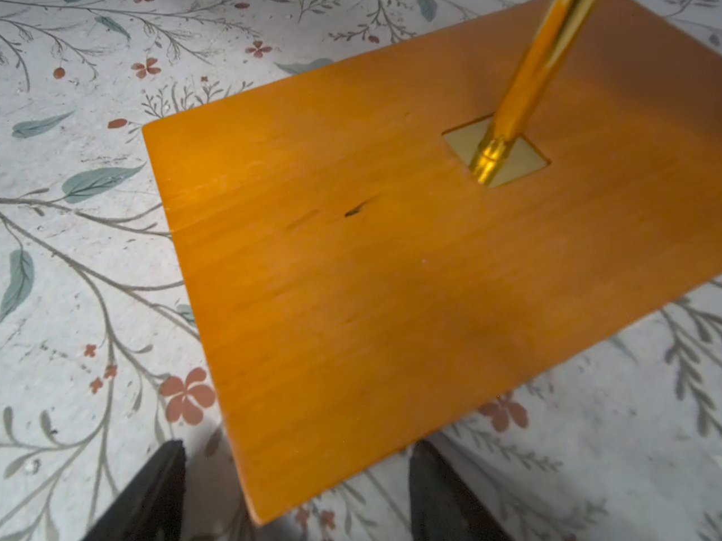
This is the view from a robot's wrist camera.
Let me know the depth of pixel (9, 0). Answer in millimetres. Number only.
174
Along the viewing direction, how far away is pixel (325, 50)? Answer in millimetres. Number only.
179
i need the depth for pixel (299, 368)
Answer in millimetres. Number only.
92
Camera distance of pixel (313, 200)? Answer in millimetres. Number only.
114
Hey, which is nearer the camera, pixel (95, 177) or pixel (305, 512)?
pixel (305, 512)
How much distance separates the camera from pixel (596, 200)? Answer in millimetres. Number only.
125
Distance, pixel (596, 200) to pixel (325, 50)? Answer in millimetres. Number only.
130
